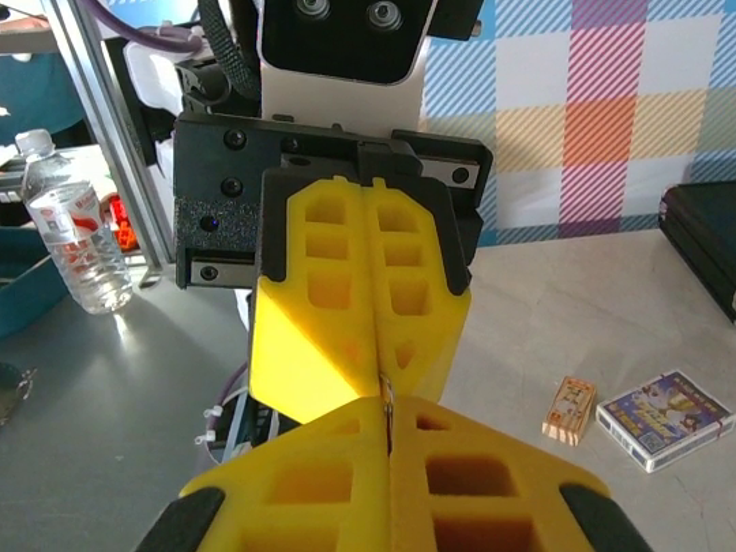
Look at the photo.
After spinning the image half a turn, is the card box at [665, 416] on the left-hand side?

Yes.

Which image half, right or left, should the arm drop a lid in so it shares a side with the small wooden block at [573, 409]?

Right.

